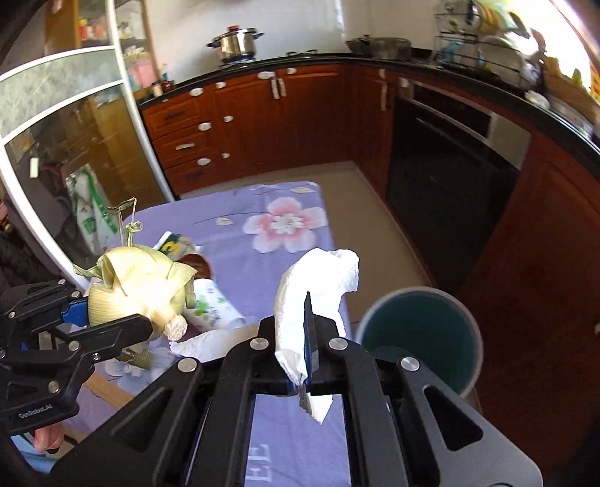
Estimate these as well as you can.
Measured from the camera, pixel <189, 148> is 47.9 inches away.
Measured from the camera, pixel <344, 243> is 41.2 inches away.
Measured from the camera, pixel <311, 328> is 3.4 inches away.
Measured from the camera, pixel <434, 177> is 24.5 inches away.
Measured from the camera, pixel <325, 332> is 3.4 inches away.
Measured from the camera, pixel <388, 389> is 2.5 inches away.
